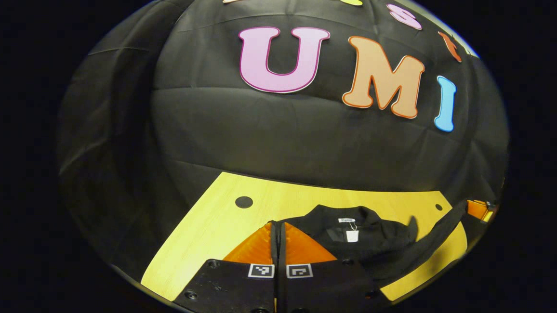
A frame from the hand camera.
(1) Compared with the point at x=332, y=231, is the point at x=262, y=121 closer to the camera? Yes or no?
Solution: No.
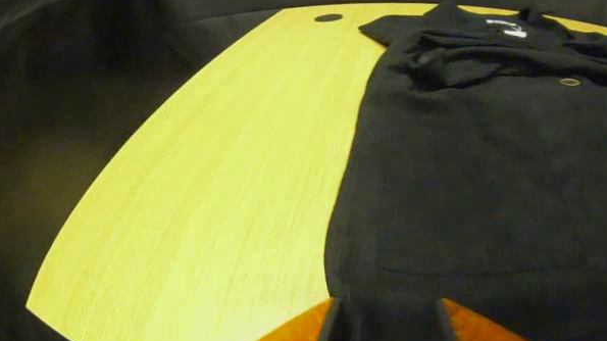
(2) Compared with the point at x=371, y=47, is the point at x=261, y=93 closer to the camera? Yes or no?
Solution: Yes.
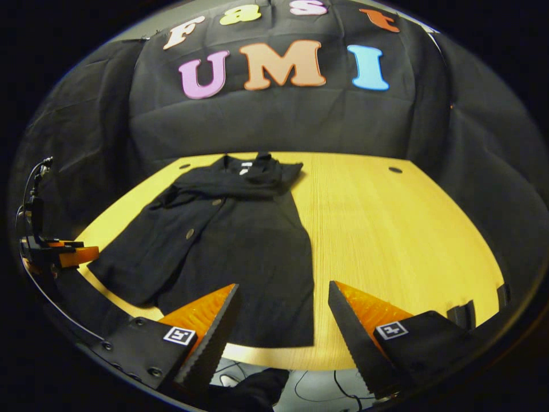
(3) Compared with the point at x=294, y=109, is the point at x=372, y=167 closer to the camera? Yes or no?
Solution: Yes.
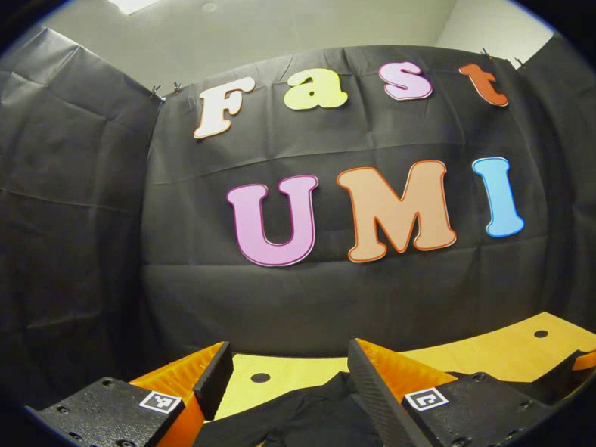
(4) Compared with the point at x=110, y=324, is the point at x=290, y=84 closer to the camera? Yes or no?
Solution: No.
